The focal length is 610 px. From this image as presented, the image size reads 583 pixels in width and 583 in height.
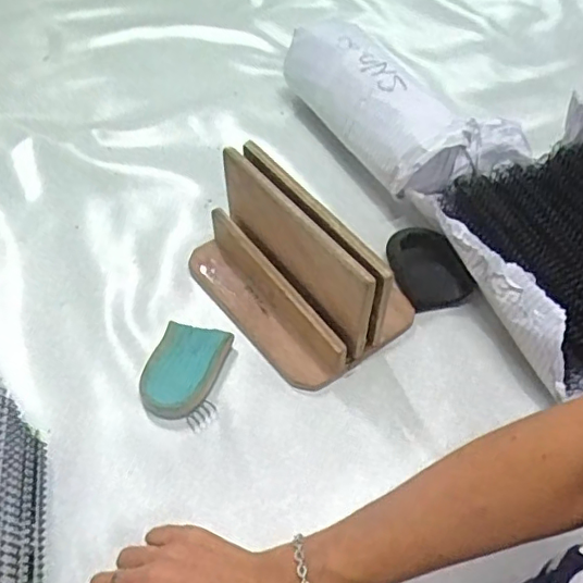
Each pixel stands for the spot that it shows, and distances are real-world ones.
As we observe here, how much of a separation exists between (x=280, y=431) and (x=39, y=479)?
0.625 feet

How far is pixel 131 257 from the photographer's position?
61.7cm

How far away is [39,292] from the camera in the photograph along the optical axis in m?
0.588

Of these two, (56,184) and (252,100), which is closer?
(56,184)

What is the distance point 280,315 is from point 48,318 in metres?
0.216

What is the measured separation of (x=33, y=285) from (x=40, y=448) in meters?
0.178

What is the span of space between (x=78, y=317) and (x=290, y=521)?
272 mm

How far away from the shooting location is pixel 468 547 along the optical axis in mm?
351

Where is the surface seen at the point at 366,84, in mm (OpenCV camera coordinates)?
(79, -221, 652)

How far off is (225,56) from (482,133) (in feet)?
1.158

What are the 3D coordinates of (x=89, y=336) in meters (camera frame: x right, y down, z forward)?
(-0.185, 0.041, 0.559)

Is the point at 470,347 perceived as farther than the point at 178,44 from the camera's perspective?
No

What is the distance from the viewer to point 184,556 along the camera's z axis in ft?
1.313

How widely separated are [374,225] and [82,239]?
1.008 feet

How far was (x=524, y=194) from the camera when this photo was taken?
60.4 centimetres

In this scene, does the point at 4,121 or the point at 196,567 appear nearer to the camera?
the point at 196,567

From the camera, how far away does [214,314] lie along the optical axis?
57.5 centimetres

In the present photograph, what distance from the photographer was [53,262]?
608 mm

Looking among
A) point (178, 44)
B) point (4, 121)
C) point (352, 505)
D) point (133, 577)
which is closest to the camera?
point (133, 577)

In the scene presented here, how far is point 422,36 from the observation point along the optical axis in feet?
2.708

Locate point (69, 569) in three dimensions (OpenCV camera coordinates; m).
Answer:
(-0.161, 0.201, 0.442)

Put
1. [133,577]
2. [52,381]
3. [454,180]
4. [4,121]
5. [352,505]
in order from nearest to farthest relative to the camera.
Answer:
[133,577], [352,505], [52,381], [454,180], [4,121]

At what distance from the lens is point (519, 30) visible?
0.854m
